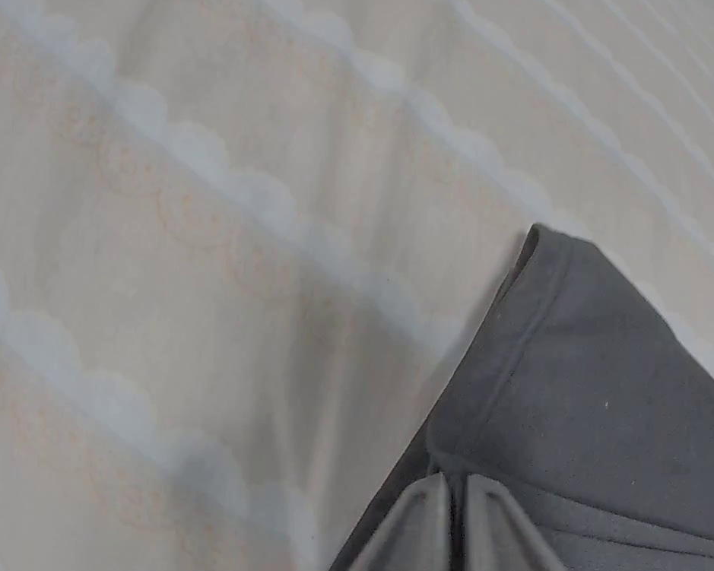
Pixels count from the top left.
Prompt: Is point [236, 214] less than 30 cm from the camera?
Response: Yes

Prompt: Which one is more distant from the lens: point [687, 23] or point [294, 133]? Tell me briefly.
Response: Probably point [687, 23].

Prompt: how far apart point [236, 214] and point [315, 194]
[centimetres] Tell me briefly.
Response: 2.7 cm or so.

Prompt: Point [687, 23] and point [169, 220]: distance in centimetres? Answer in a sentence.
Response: The distance is about 52.5 cm.

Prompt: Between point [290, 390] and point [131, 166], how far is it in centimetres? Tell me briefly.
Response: Approximately 8.9 cm.

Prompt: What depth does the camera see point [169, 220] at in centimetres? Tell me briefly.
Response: 12.3 cm.

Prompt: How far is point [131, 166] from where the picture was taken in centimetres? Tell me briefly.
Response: 12.4 cm or so.

